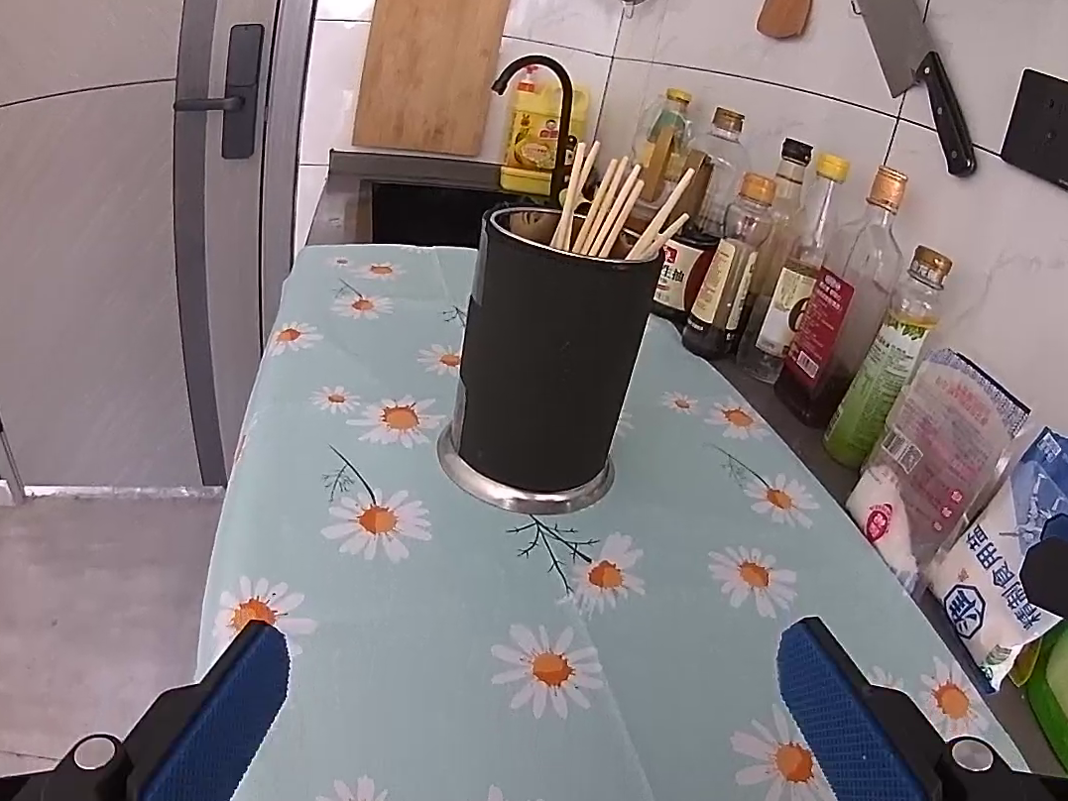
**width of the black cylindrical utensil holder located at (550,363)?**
98 mm

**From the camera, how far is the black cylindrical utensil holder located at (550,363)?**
329 mm

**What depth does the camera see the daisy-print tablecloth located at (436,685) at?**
267 mm

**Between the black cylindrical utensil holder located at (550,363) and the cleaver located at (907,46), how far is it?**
491 mm

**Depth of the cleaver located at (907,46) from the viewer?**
407 mm

